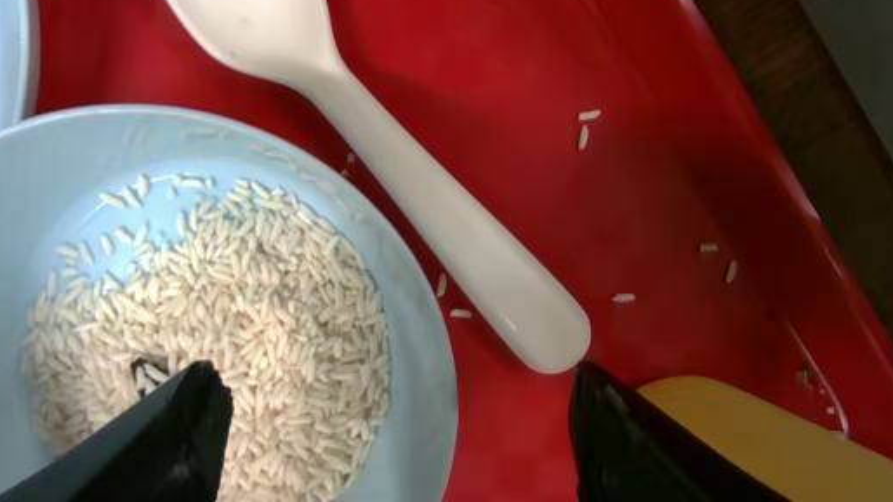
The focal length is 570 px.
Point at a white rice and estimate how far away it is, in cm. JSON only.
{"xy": [251, 299], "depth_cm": 14.2}
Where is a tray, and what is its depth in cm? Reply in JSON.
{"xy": [497, 40], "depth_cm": 14.8}
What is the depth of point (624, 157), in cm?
15.4
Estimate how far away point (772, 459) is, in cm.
11.4
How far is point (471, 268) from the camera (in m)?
0.15
